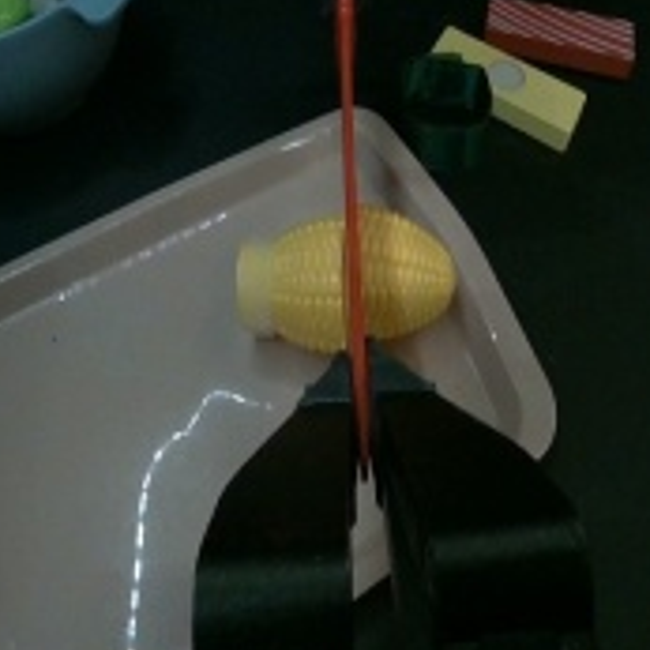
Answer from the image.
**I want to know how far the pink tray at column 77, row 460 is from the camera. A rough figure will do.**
Approx. 7 inches.

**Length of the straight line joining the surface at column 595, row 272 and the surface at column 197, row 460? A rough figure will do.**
Approx. 6 inches.

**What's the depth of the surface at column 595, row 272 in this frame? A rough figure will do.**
Approx. 8 inches.

